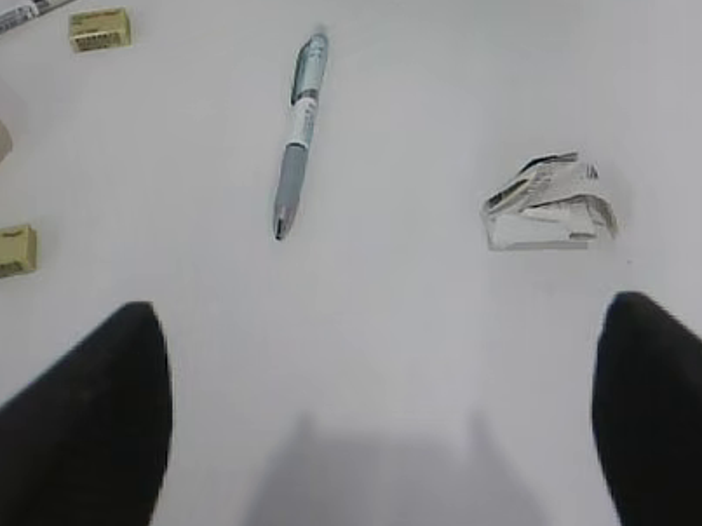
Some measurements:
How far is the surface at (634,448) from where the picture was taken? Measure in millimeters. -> 107 millimetres
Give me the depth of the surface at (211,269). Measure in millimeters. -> 398 millimetres
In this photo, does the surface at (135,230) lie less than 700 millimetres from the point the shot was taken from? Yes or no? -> yes
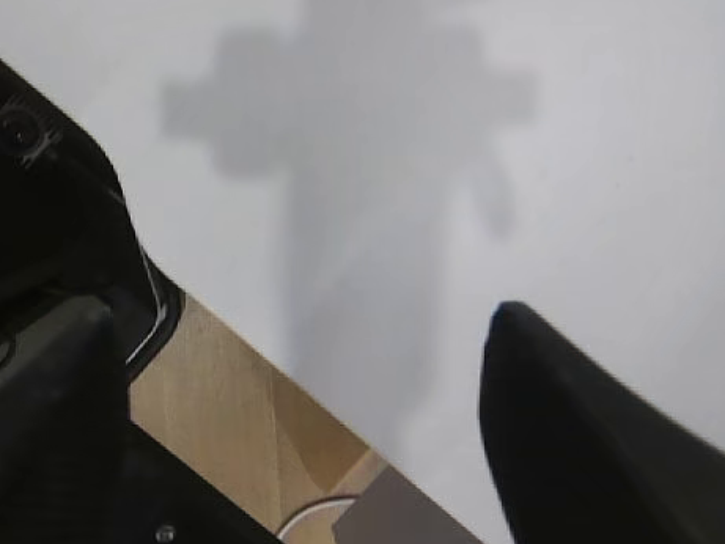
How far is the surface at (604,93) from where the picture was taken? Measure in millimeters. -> 329 millimetres
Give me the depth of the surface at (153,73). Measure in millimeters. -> 300 millimetres
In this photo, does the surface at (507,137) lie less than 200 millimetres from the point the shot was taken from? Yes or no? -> no
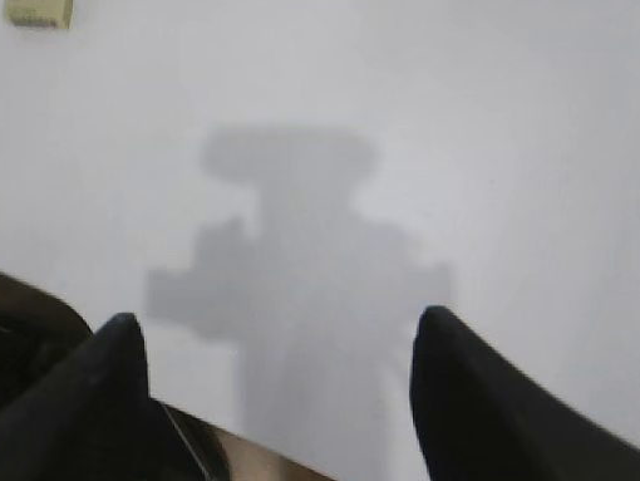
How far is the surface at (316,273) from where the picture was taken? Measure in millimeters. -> 305 millimetres
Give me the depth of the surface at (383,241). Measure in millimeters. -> 311 millimetres
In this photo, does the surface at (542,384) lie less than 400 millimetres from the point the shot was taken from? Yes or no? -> yes
